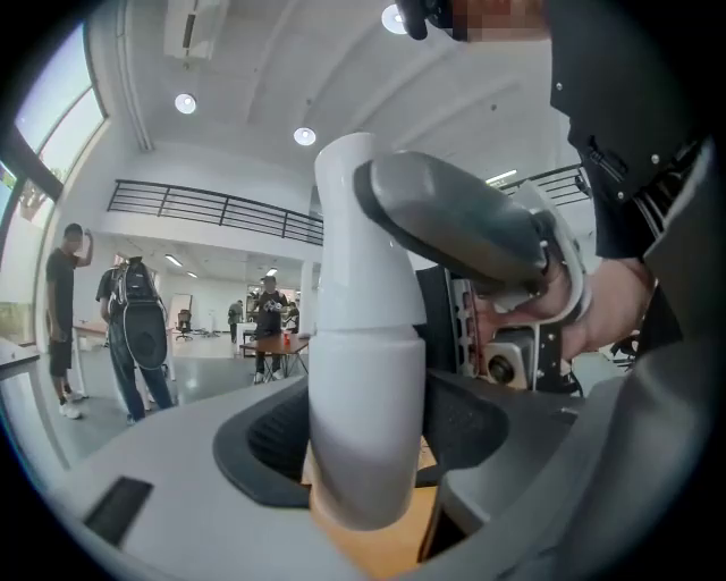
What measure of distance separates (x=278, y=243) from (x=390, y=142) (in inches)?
217.37

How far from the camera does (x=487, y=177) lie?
19.777 ft

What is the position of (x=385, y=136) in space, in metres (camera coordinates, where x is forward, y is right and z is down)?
(5.066, 0.833, -5.534)

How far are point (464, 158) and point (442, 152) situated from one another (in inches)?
39.08

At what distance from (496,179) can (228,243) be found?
10.640m

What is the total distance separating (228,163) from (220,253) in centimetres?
297.3

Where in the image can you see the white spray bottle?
(361,375)

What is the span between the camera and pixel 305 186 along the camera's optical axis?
18.630 ft

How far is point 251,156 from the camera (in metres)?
4.291

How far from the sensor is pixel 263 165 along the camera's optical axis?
4.638 m

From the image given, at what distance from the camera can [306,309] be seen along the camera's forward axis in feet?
17.959

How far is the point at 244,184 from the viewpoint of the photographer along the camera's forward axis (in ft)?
14.329

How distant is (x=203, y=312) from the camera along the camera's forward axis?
7197 millimetres

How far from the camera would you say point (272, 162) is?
4.787 m

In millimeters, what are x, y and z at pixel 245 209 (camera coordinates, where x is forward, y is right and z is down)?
(4402, -3599, -2392)
